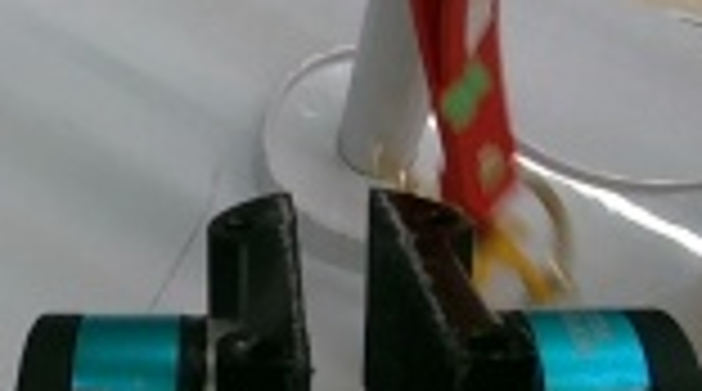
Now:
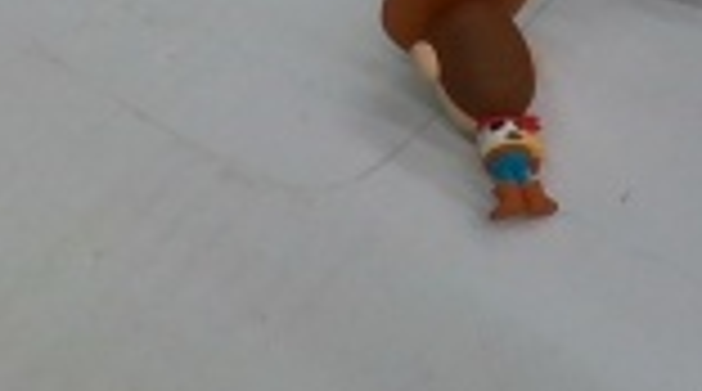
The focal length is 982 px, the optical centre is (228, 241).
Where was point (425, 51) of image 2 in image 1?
out of view
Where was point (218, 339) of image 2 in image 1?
out of view
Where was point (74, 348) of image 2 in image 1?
out of view
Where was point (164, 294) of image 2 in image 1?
out of view
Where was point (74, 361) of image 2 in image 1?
out of view
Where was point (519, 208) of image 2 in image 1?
out of view
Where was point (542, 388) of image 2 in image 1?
out of view
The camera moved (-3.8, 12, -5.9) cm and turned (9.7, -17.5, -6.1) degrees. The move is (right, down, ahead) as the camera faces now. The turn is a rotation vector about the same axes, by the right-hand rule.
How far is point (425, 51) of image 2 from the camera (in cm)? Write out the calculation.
In image 1: out of view, so can't triangulate
Depth by eye ~ 25.0 cm
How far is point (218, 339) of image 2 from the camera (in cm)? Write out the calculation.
In image 1: out of view, so can't triangulate
Depth by eye ~ 23.4 cm
